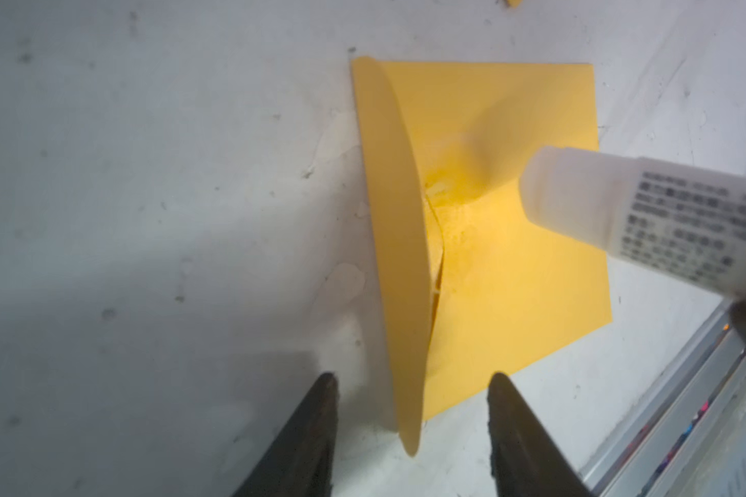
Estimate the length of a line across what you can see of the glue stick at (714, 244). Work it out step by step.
Actual size ≈ 2.3 cm
Opposite edges: (706, 288), (727, 174)
Apparent size = sqrt((727 - 706)^2 + (288 - 174)^2) = 116 px
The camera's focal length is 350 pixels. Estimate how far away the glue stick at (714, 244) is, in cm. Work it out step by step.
Depth = focal length * actual size / apparent size = 350 * 2.3 / 116 = 6.9 cm
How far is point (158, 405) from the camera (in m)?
0.081
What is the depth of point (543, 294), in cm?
14.0
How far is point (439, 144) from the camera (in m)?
0.114
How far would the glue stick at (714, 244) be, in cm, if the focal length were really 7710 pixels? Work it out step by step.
Depth = focal length * actual size / apparent size = 7710 * 2.3 / 116 = 152.9 cm
